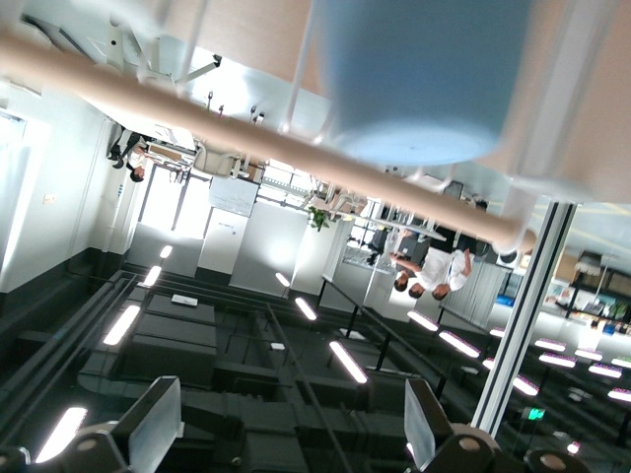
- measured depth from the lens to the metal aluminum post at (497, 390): 808mm.
